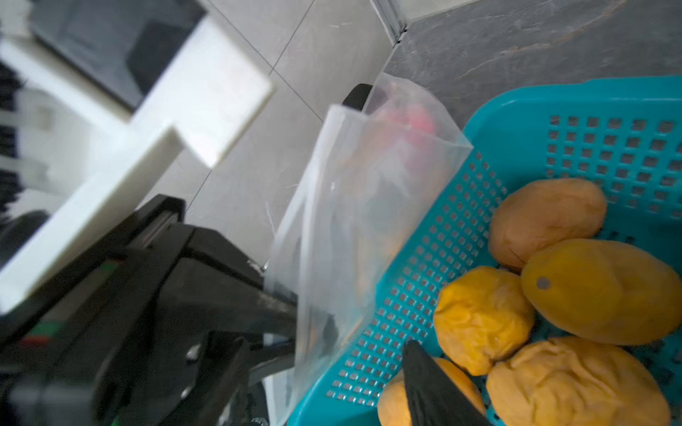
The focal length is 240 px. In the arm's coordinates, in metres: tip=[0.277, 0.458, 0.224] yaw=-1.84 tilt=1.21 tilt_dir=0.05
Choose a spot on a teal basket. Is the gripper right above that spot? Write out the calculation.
Teal basket: at (600, 130)
Where the gripper would land: (468, 380)
Offset right in the picture ~ 0.147 m
Offset up in the picture ~ 0.130 m
Picture right, in the arm's axes = (cos(yaw), sin(yaw)) = (cos(-1.84), sin(-1.84)) = (-0.266, -0.964)
Picture up, in the arm's axes = (-sin(yaw), cos(yaw)) = (0.964, -0.266)
Move = offset right * picture right + offset up * picture up = 0.147 * (-0.266, -0.964) + 0.130 * (0.964, -0.266) = (0.086, -0.176) m
Goal = tip + move = (0.277, 0.458) + (0.086, -0.176) = (0.363, 0.282) m
Distance to move = sqrt(0.086**2 + (-0.176)**2) = 0.196 m
Lined up (within 0.02 m)? 0.196 >= 0.02, so no
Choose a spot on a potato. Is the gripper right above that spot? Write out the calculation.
Potato: at (555, 210)
Where the gripper would land: (468, 380)
Offset right in the picture ~ 0.107 m
Offset up in the picture ~ 0.100 m
Picture right, in the arm's axes = (cos(yaw), sin(yaw)) = (cos(-1.84), sin(-1.84)) = (-0.266, -0.964)
Picture up, in the arm's axes = (-sin(yaw), cos(yaw)) = (0.964, -0.266)
Move = offset right * picture right + offset up * picture up = 0.107 * (-0.266, -0.964) + 0.100 * (0.964, -0.266) = (0.068, -0.130) m
Goal = tip + move = (0.277, 0.458) + (0.068, -0.130) = (0.345, 0.328) m
Distance to move = sqrt(0.068**2 + (-0.130)**2) = 0.147 m
Lined up (within 0.02 m)? 0.147 >= 0.02, so no
